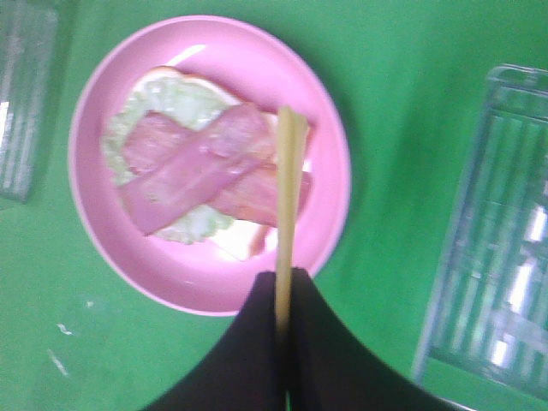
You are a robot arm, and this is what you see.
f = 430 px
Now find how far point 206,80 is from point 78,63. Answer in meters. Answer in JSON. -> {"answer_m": 0.125}
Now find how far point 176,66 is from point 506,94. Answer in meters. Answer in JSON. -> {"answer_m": 0.229}
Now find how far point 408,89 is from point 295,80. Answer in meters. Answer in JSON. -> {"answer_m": 0.077}
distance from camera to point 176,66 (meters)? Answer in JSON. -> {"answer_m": 0.322}
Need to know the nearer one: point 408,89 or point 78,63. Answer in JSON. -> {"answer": "point 408,89"}
